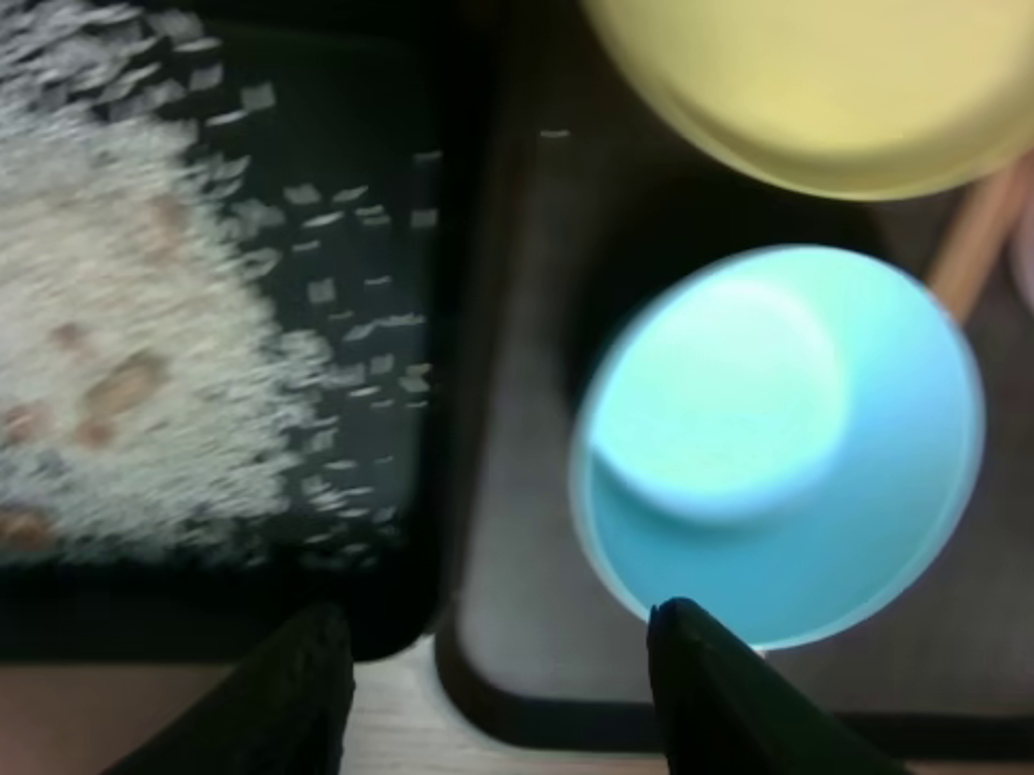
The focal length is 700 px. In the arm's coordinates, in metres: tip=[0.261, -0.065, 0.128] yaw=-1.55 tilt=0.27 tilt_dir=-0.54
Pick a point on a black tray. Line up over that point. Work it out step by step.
Black tray: pixel (994, 670)
Going straight down, the gripper lands at: (428, 400)
Gap right in the picture ≈ 0.232 m
Gap up in the picture ≈ -0.120 m
Picture right, in the arm's axes = (cos(yaw), sin(yaw)) = (cos(-1.55), sin(-1.55)) = (0.021, -1.000)
Picture up, in the arm's axes = (-sin(yaw), cos(yaw)) = (1.000, 0.021)
Move = gap right · picture right + gap up · picture up = 0.232 · (0.021, -1.000) + (-0.120) · (1.000, 0.021) = (-0.115, -0.235) m
Target = tip + move = (0.261, -0.065) + (-0.115, -0.235) = (0.146, -0.300) m
Length of the move = √((-0.115)² + (-0.235)²) = 0.262 m
Already lined up (within 0.02 m)? 0.262 ≥ 0.02, so no
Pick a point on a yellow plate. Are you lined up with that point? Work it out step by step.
Yellow plate: pixel (860, 97)
Going straight down, the gripper lands at: (428, 400)
Gap right in the picture ≈ 0.136 m
Gap up in the picture ≈ 0.096 m
Picture right, in the arm's axes = (cos(yaw), sin(yaw)) = (cos(-1.55), sin(-1.55)) = (0.021, -1.000)
Picture up, in the arm's axes = (-sin(yaw), cos(yaw)) = (1.000, 0.021)
Move = gap right · picture right + gap up · picture up = 0.136 · (0.021, -1.000) + 0.096 · (1.000, 0.021) = (0.099, -0.134) m
Target = tip + move = (0.261, -0.065) + (0.099, -0.134) = (0.360, -0.199) m
Length of the move = √(0.099² + (-0.134)²) = 0.167 m
Lined up (within 0.02 m)? 0.167 ≥ 0.02, so no
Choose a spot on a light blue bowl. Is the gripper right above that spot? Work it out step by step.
Light blue bowl: pixel (778, 451)
Going straight down, the gripper lands at: (428, 400)
Gap right in the picture ≈ 0.122 m
Gap up in the picture ≈ -0.020 m
Picture right, in the arm's axes = (cos(yaw), sin(yaw)) = (cos(-1.55), sin(-1.55)) = (0.021, -1.000)
Picture up, in the arm's axes = (-sin(yaw), cos(yaw)) = (1.000, 0.021)
Move = gap right · picture right + gap up · picture up = 0.122 · (0.021, -1.000) + (-0.020) · (1.000, 0.021) = (-0.017, -0.122) m
Target = tip + move = (0.261, -0.065) + (-0.017, -0.122) = (0.244, -0.187) m
Length of the move = √((-0.017)² + (-0.122)²) = 0.123 m
Lined up (within 0.02 m)? 0.123 ≥ 0.02, so no
